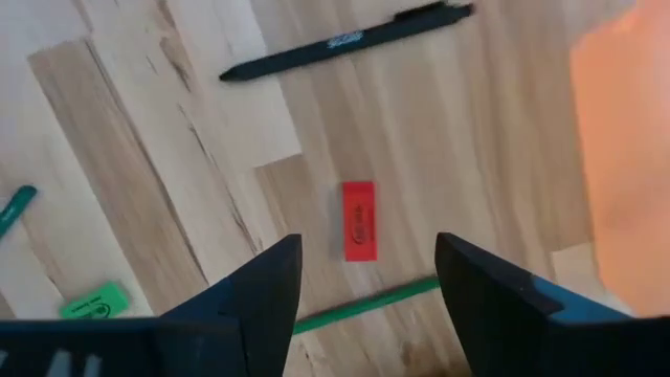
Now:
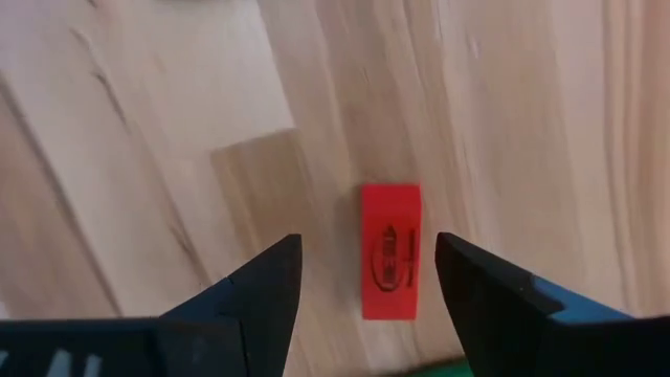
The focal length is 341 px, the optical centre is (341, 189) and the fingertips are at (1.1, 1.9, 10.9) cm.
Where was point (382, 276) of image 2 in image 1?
[356, 235]
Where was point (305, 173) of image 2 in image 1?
[309, 178]
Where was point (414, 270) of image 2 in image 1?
[374, 230]
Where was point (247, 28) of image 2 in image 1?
[274, 98]
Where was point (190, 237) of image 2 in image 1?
[242, 219]
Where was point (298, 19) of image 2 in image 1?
[302, 92]
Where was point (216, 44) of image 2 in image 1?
[256, 108]
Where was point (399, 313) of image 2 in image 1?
[367, 257]
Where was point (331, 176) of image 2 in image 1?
[324, 179]
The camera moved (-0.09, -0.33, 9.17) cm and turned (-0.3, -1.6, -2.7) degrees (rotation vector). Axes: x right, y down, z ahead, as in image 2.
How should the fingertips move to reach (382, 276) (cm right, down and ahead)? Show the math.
Same point in image 1: (356, 235)
Lens distortion: small
Without the rotation = (356, 235) rotated by (0.3, 1.6, 2.7) degrees = (363, 234)
Disparity in y = 234 - 276 = -42 px
Pixels from centre = 234 - 189 = 45 px
Depth = (focal length × move down - pixels from centre × move ahead) / disparity = (341 × (-0.33) - 45 × 9.17) / (-42) = (-112.53 - 412.65) / (-42) = -525.18 / (-42) = 12.5 cm
Right of the camera = (x - centre x) × depth / focal length = (382 - 341) × 12.5 / 341 = 1.5 cm
Down from the camera = (y - centre y) × depth / focal length = (276 - 189) × 12.5 / 341 = 3.2 cm
Offset = (right, down, depth) - fingertips = (1.5, 3.2, 12.5) - (1.1, 1.9, 10.9) = (0.4, 1.3, 1.6) cm
Between the fingers? no
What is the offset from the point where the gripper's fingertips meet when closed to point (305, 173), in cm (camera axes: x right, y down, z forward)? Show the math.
Same point in image 1: (309, 178)
Lens distortion: small
Without the rotation = (309, 178) rotated by (0.3, 1.6, 2.7) degrees = (319, 175)
Disparity in x = 319 - 305 = 14 px
Pixels from centre = 319 - 341 = -22 px
Depth = (focal length × move right - pixels from centre × move ahead) / disparity = (341 × (-0.09) - (-22) × 9.17) / 14 = (-30.69 - (-201.74)) / 14 = 171.05 / 14 = 12.2 cm
Right of the camera = (x - centre x) × depth / focal length = (305 - 341) × 12.2 / 341 = -1.3 cm
Down from the camera = (y - centre y) × depth / focal length = (173 - 189) × 12.2 / 341 = -0.6 cm
Offset = (right, down, depth) - fingertips = (-1.3, -0.6, 12.2) - (1.1, 1.9, 10.9) = (-2.4, -2.5, 1.3) cm
Between the fingers? no
